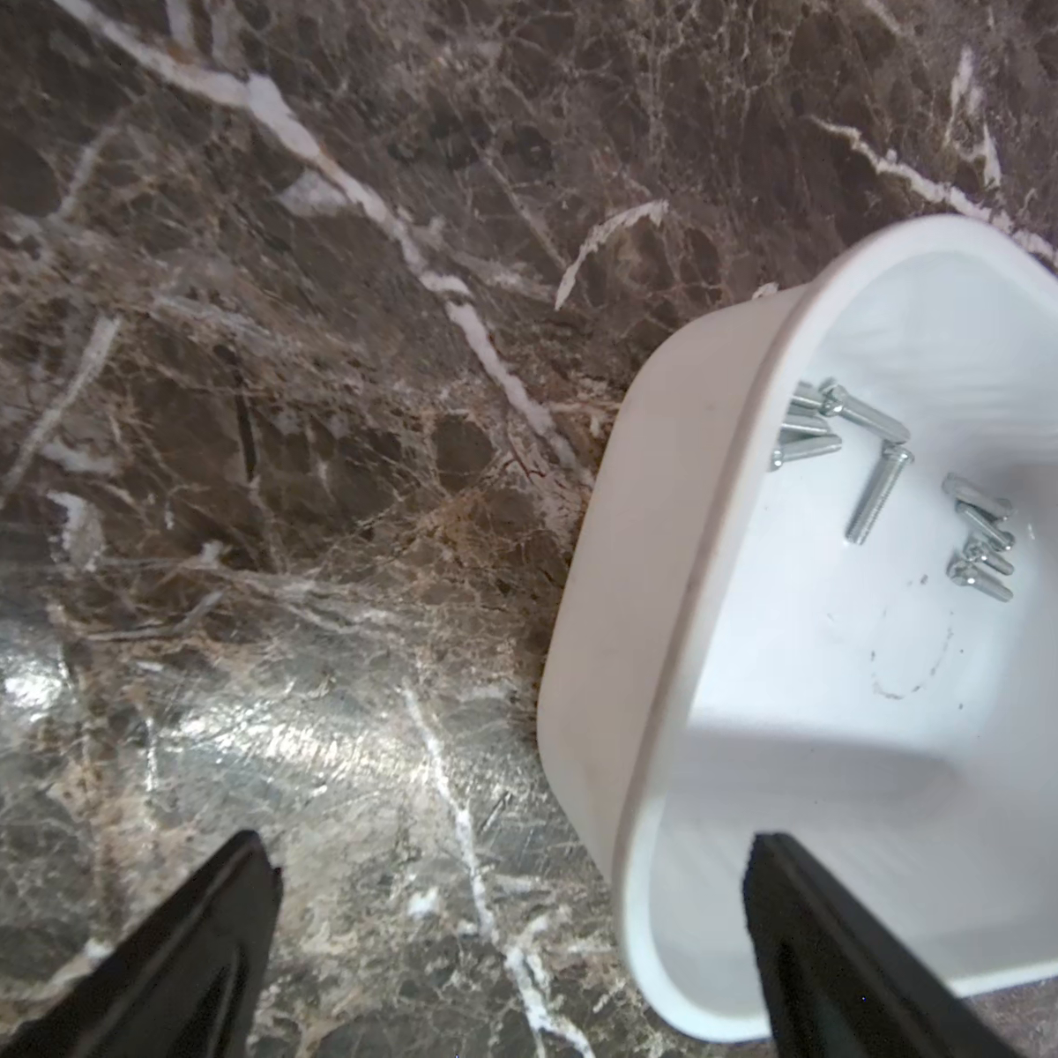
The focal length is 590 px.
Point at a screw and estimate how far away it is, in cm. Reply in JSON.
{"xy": [897, 457], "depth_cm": 20.6}
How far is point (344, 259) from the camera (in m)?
0.128
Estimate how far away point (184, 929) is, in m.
0.069
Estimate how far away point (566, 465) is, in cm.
16.0
